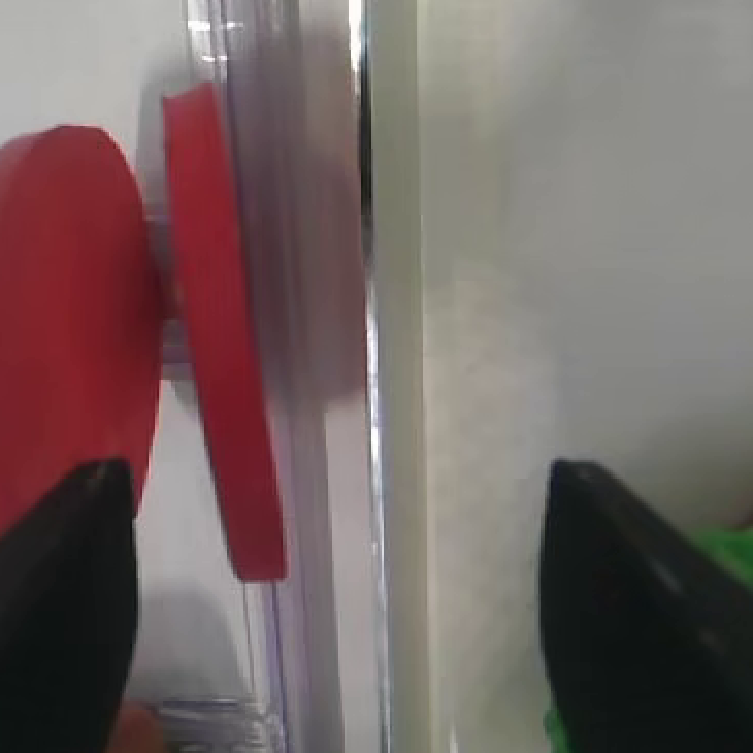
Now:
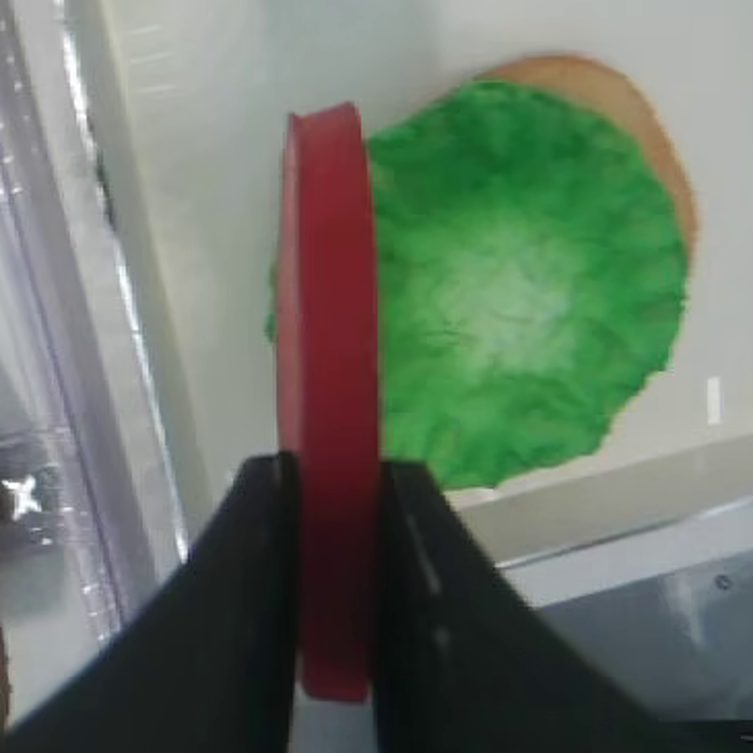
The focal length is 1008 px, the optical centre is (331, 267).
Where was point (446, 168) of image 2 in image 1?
out of view
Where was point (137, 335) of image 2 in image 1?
[383, 645]
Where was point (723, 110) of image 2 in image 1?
out of view
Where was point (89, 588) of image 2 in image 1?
out of view
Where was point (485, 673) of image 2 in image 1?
on the gripper
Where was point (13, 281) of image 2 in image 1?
hidden
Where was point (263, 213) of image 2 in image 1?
hidden
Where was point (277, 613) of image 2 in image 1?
on the gripper
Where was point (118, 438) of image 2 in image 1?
[338, 742]
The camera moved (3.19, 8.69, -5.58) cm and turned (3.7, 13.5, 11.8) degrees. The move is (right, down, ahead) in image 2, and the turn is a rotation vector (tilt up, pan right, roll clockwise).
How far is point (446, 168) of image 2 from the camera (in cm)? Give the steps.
Same point in image 1: out of view, so can't triangulate
Depth: about 27.4 cm
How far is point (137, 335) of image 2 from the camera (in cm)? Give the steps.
Same point in image 1: (383, 645)
Lens distortion: small
Corrected for the turn = (383, 645) rotated by (-3.7, -13.5, -11.8) degrees = (230, 729)
Parallax in y = 729 - 335 = 394 px
Pixels from centre = 729 - 267 = 462 px
Depth = (focal length * move down - pixels from centre * move ahead) / parallax = (1008 * 8.69 - 462 * (-5.58)) / 394 = (8759.52 - (-2577.96)) / 394 = 11337.48 / 394 = 28.8 cm
